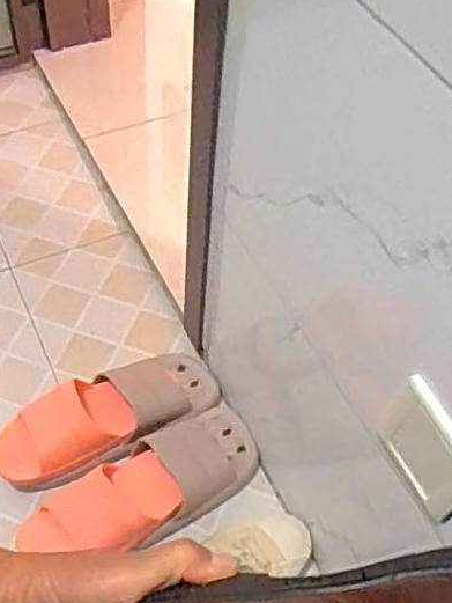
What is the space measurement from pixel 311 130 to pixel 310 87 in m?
0.04

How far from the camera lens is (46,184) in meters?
1.20

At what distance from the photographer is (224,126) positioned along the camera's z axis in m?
0.73

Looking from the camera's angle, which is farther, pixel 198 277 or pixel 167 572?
pixel 198 277

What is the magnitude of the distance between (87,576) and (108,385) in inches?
22.19

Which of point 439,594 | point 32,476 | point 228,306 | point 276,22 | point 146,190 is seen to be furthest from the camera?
point 146,190

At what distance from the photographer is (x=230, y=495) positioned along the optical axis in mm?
872

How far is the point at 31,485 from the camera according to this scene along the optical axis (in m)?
0.85

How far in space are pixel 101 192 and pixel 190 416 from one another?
439mm

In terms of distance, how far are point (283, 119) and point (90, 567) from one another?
1.538 ft

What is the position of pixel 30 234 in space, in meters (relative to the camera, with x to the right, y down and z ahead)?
(-0.298, -0.102, 1.131)

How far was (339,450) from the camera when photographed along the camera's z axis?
918 millimetres

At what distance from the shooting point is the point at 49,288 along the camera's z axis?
42.32 inches

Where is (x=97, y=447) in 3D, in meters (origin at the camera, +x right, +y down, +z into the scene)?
(-0.151, 0.172, 0.864)

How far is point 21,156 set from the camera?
1221mm

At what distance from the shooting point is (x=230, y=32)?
2.140 ft

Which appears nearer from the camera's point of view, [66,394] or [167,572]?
[167,572]

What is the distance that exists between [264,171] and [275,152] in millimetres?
22

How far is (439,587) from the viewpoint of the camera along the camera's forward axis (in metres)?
0.31

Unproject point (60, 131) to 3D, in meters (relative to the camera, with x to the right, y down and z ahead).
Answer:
(-0.279, -0.284, 1.265)

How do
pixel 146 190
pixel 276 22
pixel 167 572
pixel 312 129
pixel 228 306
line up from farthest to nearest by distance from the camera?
pixel 146 190 > pixel 228 306 > pixel 312 129 > pixel 276 22 > pixel 167 572

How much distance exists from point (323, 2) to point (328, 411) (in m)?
0.49
